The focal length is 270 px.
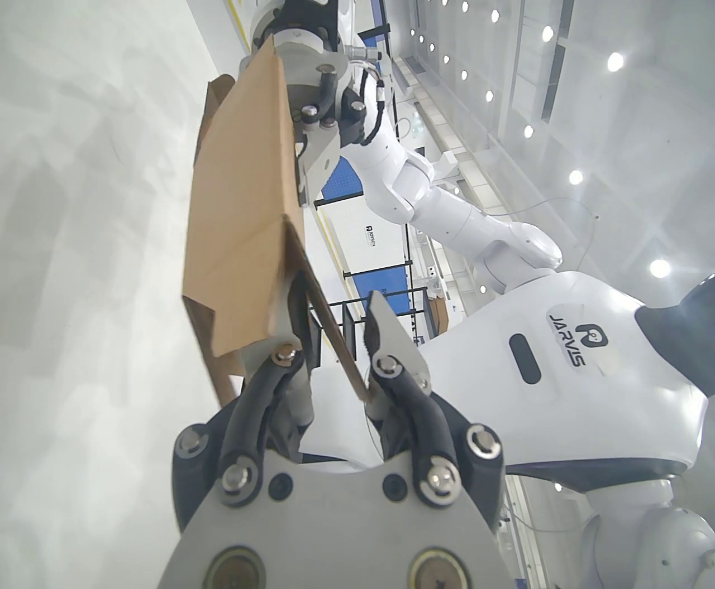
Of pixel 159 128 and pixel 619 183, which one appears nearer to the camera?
pixel 159 128

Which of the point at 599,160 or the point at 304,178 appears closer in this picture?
the point at 304,178

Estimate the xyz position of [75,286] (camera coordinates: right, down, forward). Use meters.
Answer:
(-0.207, -0.010, 0.196)

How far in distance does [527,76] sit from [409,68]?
3058mm

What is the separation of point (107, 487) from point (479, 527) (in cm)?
26.8

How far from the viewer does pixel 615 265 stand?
11.673 ft

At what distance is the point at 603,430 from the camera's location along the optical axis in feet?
0.896

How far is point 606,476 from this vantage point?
0.278 metres

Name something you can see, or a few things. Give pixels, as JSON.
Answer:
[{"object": "carton", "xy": [241, 211]}]

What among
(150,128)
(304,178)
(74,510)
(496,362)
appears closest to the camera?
(304,178)

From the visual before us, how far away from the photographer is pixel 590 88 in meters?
3.154

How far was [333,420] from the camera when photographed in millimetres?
481

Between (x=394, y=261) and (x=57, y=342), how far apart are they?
4.027m

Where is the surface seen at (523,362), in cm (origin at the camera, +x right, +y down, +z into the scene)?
(23.7, 8.3, 34.2)

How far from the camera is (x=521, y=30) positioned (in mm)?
3768

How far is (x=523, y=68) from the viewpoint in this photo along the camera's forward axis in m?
4.000

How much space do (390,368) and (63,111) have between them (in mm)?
323

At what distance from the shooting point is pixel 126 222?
0.818 feet
